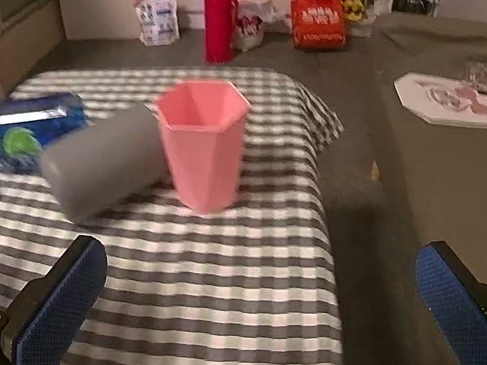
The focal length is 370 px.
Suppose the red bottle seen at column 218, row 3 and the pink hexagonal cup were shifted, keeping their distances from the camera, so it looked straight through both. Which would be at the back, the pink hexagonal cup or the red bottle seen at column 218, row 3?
The red bottle.
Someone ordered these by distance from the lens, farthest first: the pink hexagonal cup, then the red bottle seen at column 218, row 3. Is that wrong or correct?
Wrong.
